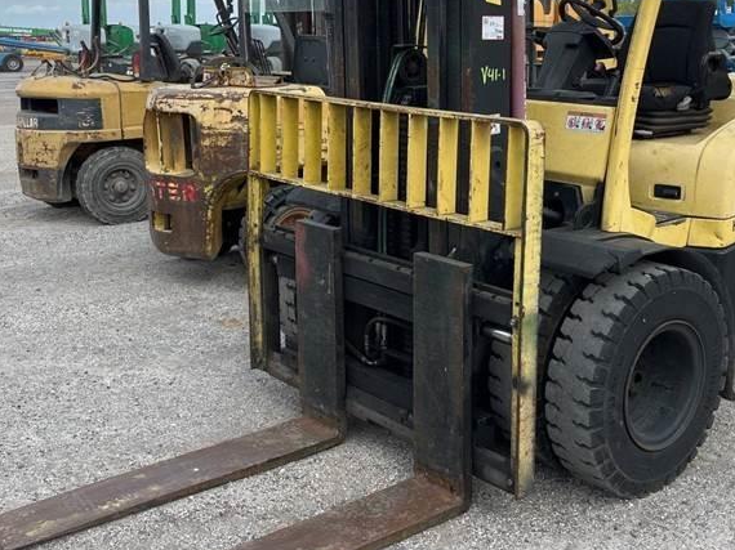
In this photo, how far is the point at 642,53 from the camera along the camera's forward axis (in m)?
3.79

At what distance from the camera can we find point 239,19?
790 centimetres

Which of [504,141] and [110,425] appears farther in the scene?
[110,425]

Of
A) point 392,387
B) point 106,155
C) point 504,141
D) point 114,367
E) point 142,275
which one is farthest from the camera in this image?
point 106,155

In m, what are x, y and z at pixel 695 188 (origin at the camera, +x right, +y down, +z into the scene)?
(1.39, -0.36, 4.16)

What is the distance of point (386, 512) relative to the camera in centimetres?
377

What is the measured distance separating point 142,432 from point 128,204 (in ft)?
17.0

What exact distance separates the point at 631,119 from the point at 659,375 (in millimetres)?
1065

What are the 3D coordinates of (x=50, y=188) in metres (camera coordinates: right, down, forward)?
(-2.91, -0.81, 9.48)

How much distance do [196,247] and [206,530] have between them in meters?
3.39

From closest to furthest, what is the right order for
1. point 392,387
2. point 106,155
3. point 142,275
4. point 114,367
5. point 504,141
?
point 504,141 < point 392,387 < point 114,367 < point 142,275 < point 106,155

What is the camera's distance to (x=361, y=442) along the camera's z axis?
448cm

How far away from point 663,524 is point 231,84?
191 inches

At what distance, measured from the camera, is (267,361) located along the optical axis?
4.97 meters

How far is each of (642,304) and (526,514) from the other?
91 cm

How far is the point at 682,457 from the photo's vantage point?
398cm

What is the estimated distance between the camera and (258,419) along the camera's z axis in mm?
4860

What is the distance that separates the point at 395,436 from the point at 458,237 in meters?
0.96

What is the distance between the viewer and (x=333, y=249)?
426cm

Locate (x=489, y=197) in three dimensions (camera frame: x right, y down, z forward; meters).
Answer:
(0.44, -0.28, 3.60)

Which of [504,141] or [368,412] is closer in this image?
[504,141]

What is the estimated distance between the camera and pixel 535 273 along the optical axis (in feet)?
11.3

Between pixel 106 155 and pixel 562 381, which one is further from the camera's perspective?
pixel 106 155
